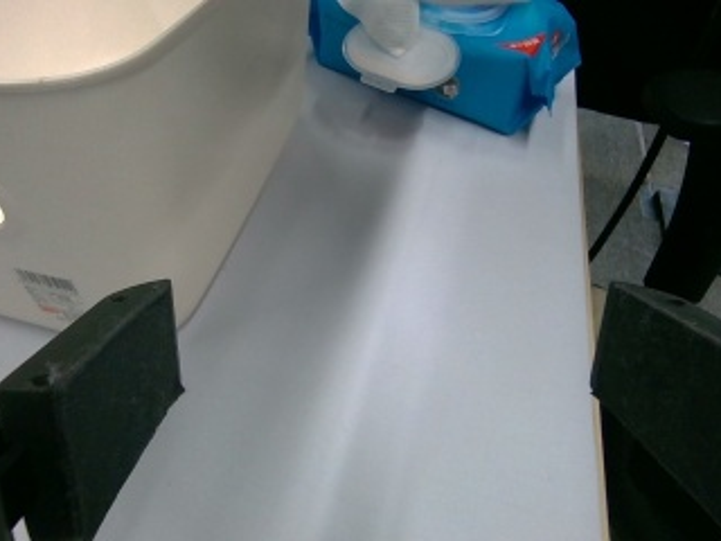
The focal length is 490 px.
the depth at the barcode sticker at (46, 291)? Give it in centimetres. Roughly is fine.
Answer:
Depth: 19 centimetres.
the depth at the spot at pixel (404, 314)? Give it in centimetres. Roughly is fine.
Answer:
Depth: 27 centimetres.
the depth at the spot at pixel (98, 388)? Give it in centimetres. Roughly is fine.
Answer:
Depth: 7 centimetres.
the depth at the spot at pixel (134, 433)? Give it in centimetres. Roughly is fine.
Answer:
Depth: 8 centimetres.
the depth at the spot at pixel (528, 125)? Give it in centimetres. Roughly is fine.
Answer:
Depth: 41 centimetres.
the depth at the spot at pixel (339, 102)? Give it in centimetres. Roughly is fine.
Answer:
Depth: 40 centimetres.
